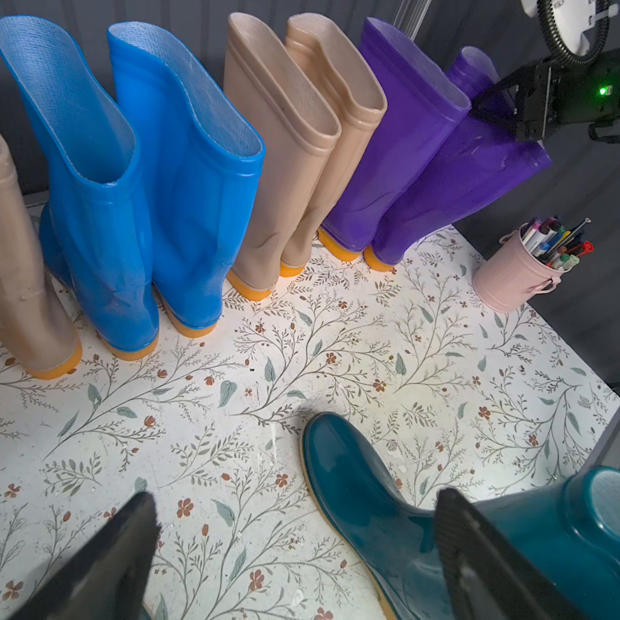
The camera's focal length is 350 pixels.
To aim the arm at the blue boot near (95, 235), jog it 0.132 m left and 0.024 m up.
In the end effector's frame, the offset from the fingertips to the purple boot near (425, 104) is 0.142 m right, 0.103 m up and 0.360 m forward.
